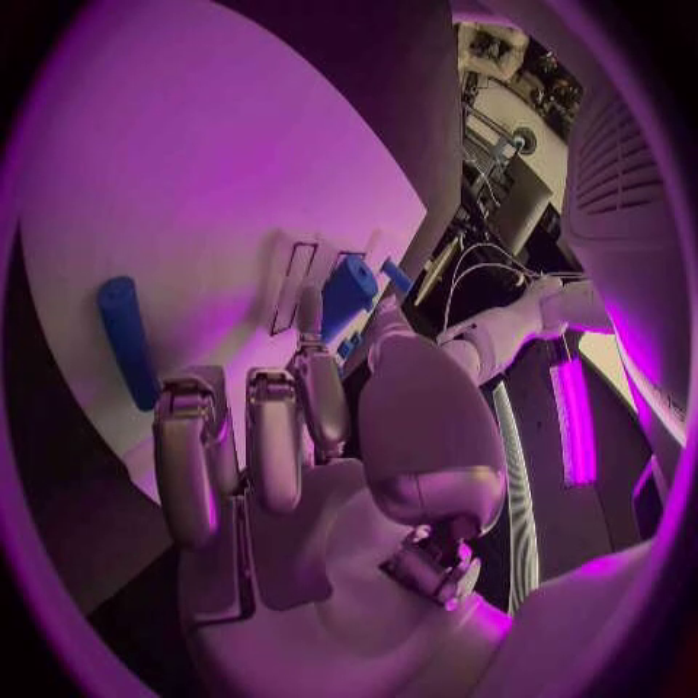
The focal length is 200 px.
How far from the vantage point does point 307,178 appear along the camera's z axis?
0.283 feet

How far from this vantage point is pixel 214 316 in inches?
3.53

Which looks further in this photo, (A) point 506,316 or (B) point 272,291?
(A) point 506,316

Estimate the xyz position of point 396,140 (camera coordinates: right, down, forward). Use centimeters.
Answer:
(4.0, -12.9, 11.7)

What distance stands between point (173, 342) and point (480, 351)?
415 mm

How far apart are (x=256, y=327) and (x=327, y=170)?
92 millimetres

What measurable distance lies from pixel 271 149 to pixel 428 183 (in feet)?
0.791

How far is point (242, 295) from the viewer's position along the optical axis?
0.099 meters

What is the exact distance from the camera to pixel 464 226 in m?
0.608

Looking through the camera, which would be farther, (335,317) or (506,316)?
(506,316)

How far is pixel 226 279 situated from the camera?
84 mm

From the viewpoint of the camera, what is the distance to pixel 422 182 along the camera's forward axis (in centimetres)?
20.1

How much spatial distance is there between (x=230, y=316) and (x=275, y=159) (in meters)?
0.070

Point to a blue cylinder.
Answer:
[128,339]

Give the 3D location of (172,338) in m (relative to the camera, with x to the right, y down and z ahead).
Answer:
(-0.083, -0.004, 0.072)

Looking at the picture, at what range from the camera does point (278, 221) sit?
90mm

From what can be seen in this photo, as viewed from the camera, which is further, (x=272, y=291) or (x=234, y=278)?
(x=272, y=291)

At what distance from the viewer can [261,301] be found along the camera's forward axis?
0.115 metres
